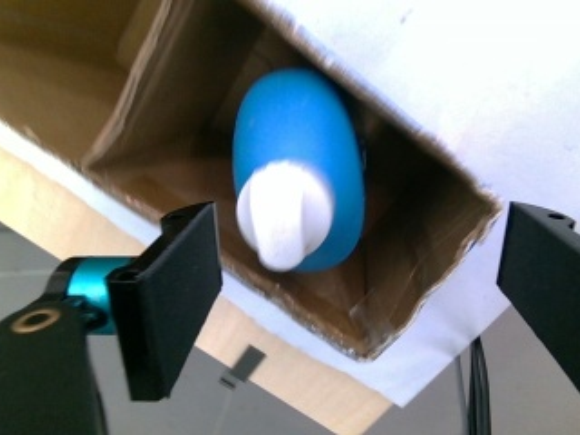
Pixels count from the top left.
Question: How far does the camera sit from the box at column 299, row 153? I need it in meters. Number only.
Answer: 0.142

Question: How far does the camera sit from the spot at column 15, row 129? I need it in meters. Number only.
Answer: 0.177

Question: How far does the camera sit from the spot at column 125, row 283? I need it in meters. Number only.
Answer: 0.071

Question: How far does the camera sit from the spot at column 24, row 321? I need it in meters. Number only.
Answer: 0.069

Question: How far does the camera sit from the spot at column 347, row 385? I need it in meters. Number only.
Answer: 0.392

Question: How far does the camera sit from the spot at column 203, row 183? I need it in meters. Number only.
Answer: 0.231

